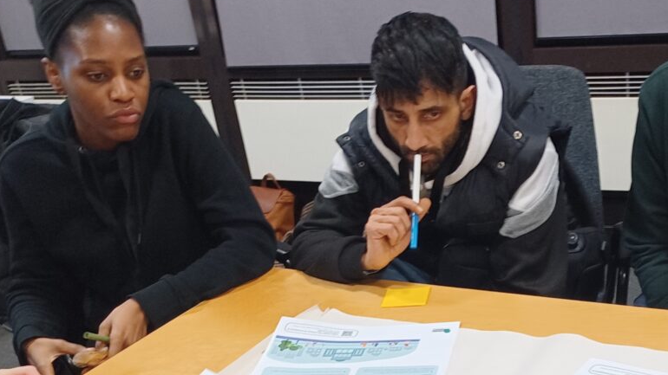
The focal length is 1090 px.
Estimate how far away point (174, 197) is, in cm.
198.7
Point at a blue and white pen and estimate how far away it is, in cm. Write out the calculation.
Location: (415, 196)
Edges: (413, 248), (418, 156)
Span in the image = √((418 - 413)² + (248 - 156)²) = 92 px
Actual span ≈ 16.1 cm
Distance = focal length · actual span / span in the image = 1090 · 16.1 / 92 = 190.8 cm
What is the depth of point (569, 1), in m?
3.065
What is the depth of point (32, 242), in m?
1.975
